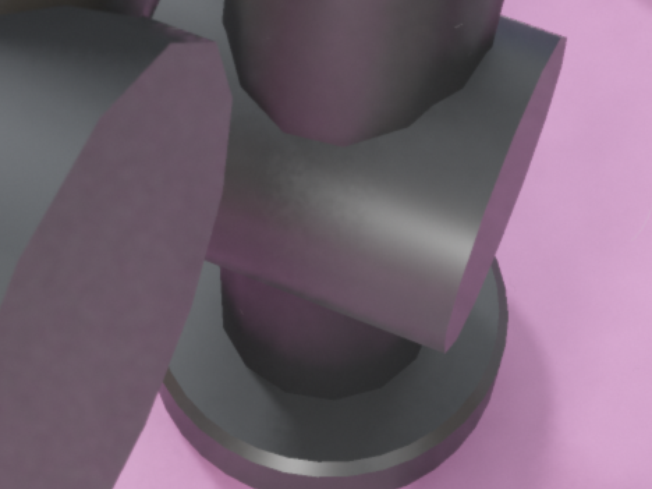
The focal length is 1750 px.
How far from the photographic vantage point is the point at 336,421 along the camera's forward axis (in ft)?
2.072

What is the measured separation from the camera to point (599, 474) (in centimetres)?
66.2

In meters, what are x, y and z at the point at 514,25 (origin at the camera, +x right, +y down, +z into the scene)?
(0.056, -0.065, 0.522)

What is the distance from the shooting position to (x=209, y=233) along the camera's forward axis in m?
0.311

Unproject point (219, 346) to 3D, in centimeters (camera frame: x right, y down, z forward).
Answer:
(-3.9, 3.8, 64.4)

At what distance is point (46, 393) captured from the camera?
0.251 metres

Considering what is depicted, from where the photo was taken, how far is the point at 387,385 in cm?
63.9

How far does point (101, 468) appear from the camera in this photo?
0.298m

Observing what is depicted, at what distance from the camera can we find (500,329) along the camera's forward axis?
653mm

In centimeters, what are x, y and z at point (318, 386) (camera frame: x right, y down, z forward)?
(-0.3, 5.1, 62.7)

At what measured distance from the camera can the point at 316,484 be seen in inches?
24.87

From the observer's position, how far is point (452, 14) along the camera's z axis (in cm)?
47.0
